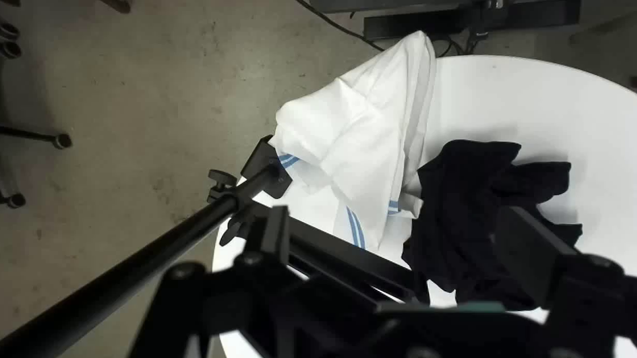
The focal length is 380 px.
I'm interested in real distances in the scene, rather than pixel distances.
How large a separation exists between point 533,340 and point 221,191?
0.459 metres

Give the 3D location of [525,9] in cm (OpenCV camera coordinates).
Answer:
(60.3, -49.6, 110.4)

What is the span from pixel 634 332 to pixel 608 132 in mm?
566

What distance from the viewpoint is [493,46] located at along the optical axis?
119.5 cm

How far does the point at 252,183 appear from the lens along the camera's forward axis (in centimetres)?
59.0

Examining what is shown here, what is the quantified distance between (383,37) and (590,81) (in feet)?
2.445

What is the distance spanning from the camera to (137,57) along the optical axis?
1.447 m

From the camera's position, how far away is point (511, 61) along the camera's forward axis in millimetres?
569

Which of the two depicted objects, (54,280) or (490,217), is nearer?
(490,217)

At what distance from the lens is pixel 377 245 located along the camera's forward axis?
0.590 m

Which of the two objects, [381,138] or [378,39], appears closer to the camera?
[381,138]

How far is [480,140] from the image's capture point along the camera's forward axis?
24.04 inches

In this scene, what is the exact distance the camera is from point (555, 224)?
1.901 ft

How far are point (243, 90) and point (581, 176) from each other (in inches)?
43.44

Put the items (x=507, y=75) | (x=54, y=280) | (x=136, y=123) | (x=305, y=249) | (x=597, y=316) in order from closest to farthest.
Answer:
(x=597, y=316)
(x=305, y=249)
(x=507, y=75)
(x=136, y=123)
(x=54, y=280)

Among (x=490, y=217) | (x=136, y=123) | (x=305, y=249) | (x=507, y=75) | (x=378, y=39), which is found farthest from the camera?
(x=136, y=123)

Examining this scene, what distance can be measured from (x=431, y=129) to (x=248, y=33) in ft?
3.106

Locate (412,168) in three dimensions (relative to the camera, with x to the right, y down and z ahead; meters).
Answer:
(0.152, -0.017, 0.614)

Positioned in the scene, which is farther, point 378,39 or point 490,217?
point 378,39

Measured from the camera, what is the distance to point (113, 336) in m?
1.805

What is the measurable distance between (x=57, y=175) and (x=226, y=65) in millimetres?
919

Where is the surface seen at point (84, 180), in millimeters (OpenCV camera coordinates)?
(-997, 5, 1618)

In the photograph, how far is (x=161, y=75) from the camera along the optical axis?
4.741 feet
